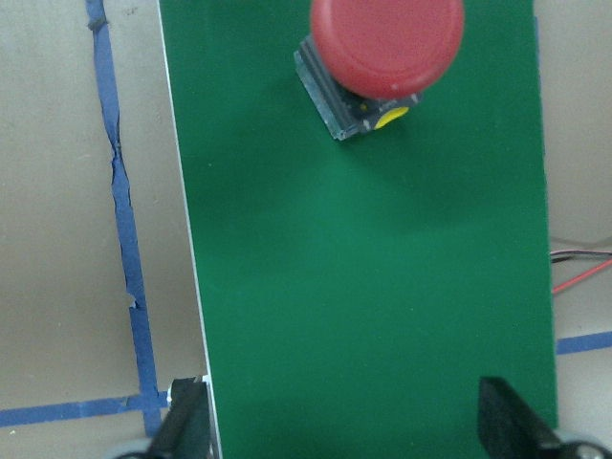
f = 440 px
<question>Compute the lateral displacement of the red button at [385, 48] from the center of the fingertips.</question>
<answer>right 8 mm</answer>
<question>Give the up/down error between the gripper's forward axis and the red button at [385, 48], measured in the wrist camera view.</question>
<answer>up 108 mm</answer>
